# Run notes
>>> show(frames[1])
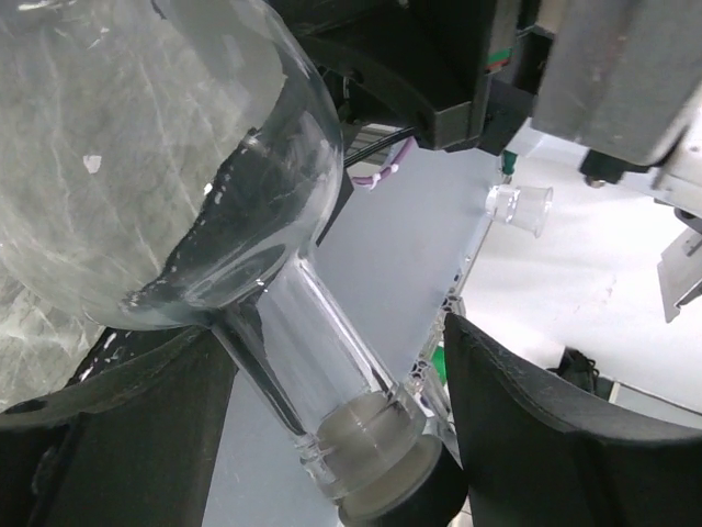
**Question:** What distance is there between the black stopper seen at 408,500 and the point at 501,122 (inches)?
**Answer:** 9.9

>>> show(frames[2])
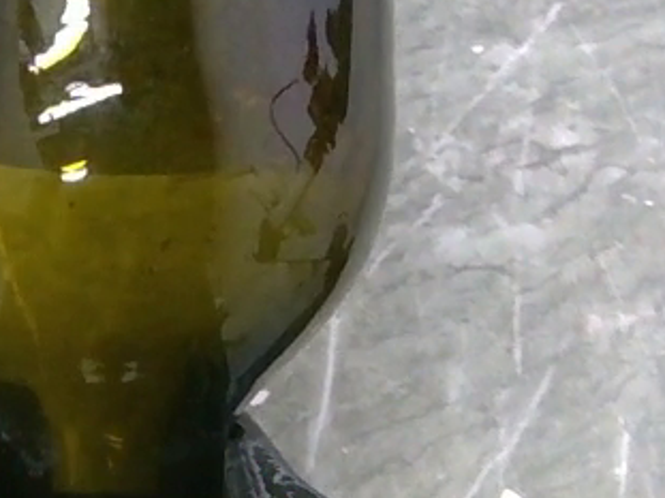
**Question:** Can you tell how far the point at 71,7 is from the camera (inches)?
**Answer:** 3.7

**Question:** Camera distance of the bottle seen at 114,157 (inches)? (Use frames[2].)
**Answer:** 3.8

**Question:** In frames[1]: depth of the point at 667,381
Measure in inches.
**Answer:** 74.1

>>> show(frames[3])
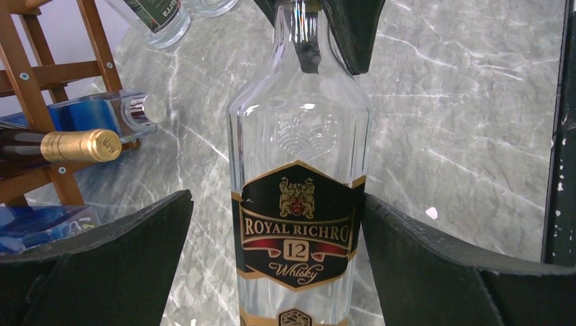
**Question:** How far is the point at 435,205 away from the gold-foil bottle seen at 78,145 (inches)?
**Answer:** 12.1

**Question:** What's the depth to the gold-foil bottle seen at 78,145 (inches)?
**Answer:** 9.8

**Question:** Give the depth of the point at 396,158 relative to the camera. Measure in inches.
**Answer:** 10.8

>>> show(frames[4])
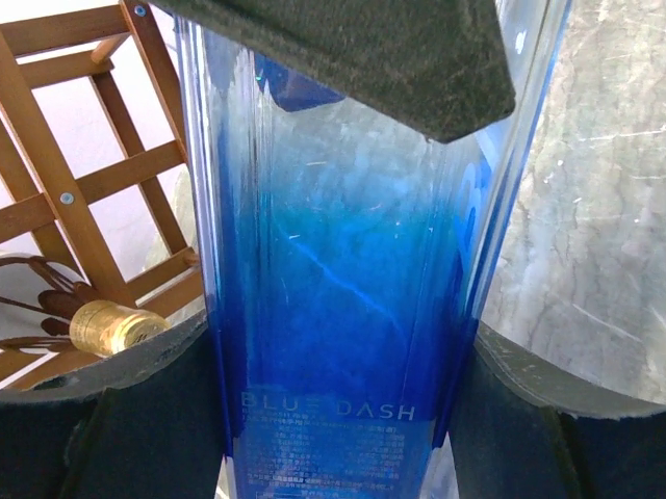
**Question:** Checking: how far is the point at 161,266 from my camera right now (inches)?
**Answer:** 18.6

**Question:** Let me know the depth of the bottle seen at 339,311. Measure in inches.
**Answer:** 3.7

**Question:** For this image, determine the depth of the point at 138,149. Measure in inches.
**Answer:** 18.4

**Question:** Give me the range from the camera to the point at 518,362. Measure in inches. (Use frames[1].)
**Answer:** 3.9

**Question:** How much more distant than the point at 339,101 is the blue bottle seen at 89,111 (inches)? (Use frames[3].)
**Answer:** 8.7

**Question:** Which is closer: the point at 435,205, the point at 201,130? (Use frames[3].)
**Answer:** point at 435,205

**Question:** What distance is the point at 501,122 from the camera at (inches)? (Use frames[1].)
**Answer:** 11.5

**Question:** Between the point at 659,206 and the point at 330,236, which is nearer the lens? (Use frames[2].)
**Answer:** point at 330,236

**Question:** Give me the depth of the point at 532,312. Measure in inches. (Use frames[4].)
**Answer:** 8.4

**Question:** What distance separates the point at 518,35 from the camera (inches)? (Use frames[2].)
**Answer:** 16.1

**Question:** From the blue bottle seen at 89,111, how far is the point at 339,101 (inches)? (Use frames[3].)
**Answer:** 13.3

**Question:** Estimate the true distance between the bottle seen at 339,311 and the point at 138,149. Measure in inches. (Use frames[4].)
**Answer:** 17.3

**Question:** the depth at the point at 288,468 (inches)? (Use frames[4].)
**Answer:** 4.5

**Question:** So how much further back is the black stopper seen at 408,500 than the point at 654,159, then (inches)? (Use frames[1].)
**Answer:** 0.8

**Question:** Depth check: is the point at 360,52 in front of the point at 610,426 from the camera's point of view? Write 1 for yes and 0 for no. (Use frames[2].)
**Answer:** 1

